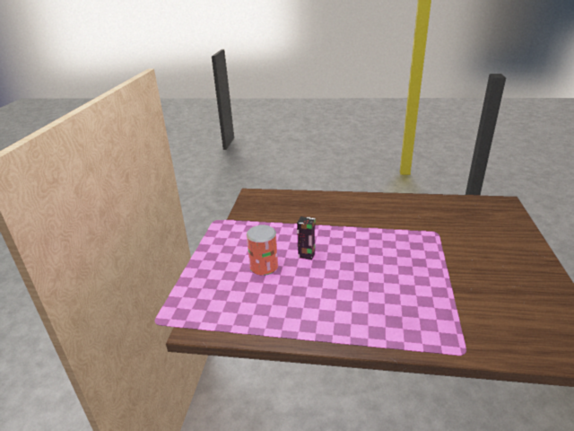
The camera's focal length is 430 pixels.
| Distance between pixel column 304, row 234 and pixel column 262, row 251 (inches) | 4.9 inches |
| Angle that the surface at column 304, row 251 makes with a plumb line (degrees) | 0 deg |
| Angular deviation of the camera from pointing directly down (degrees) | 59 deg |
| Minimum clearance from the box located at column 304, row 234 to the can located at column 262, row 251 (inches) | 2.3 inches |
